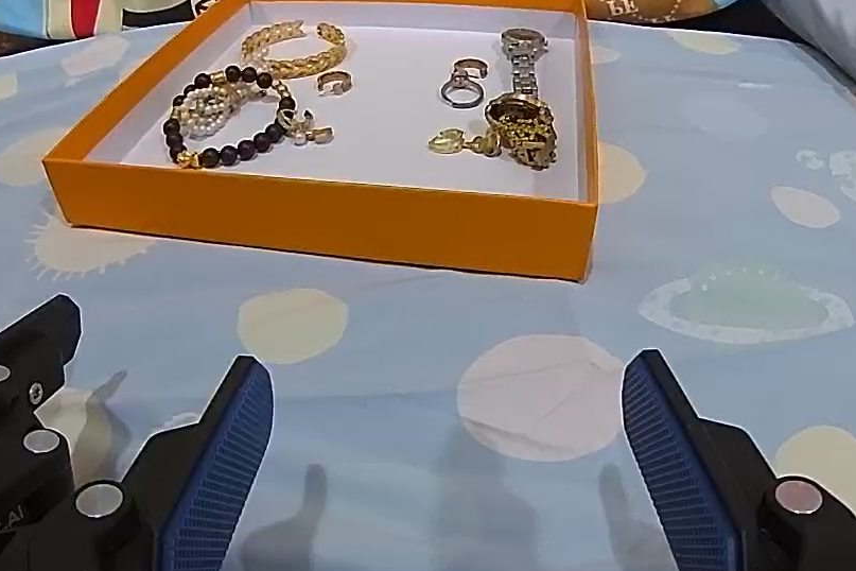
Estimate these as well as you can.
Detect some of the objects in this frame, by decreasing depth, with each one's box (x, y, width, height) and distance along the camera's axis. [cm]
1. gold bracelet: [240, 20, 108, 59]; 35.0 cm
2. silver wristwatch: [502, 28, 44, 72]; 34.4 cm
3. ring: [439, 73, 46, 36]; 31.9 cm
4. black bead bracelet: [162, 66, 135, 103]; 30.4 cm

